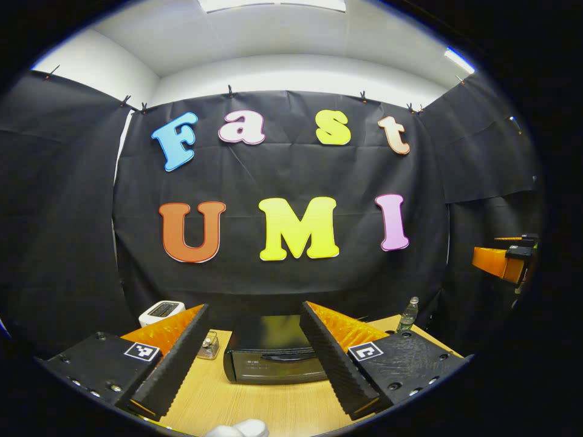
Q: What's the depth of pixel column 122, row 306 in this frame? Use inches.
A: ~21.6in
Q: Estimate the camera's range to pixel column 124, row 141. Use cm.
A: ~67.0cm
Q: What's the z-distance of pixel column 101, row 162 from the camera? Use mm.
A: ~523mm
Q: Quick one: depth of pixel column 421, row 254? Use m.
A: ~0.802m
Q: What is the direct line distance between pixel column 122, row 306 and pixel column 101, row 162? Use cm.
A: ~79.1cm
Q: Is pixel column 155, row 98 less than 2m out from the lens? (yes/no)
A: Yes
